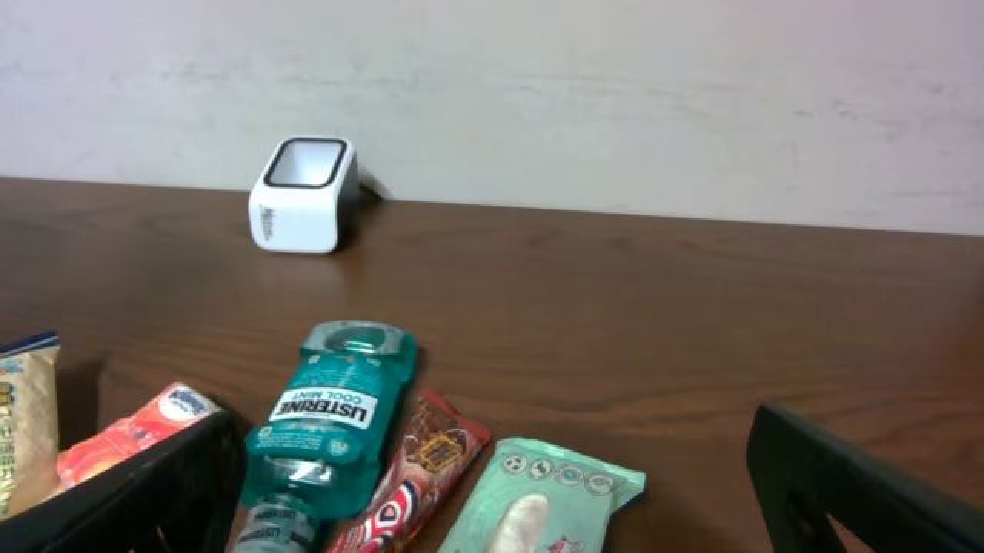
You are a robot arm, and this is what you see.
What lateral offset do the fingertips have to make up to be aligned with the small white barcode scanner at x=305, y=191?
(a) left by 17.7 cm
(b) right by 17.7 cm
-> a
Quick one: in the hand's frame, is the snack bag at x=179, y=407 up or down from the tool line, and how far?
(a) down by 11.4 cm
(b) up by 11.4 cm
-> a
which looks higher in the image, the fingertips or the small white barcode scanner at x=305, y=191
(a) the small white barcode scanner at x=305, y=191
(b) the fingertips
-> a
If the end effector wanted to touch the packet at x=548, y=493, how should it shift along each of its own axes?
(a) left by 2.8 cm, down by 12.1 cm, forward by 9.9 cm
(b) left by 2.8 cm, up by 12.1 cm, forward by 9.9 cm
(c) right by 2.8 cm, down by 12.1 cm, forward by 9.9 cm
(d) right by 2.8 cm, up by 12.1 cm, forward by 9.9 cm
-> c
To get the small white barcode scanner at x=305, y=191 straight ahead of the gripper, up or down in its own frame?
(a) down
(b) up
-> a
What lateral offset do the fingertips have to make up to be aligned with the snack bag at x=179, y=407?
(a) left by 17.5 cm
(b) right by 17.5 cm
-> a
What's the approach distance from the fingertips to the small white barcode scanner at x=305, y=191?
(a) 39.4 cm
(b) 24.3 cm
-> a
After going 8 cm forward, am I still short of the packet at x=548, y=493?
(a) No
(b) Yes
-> b
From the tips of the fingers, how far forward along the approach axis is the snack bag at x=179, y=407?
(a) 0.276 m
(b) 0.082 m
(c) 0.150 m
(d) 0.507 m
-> c
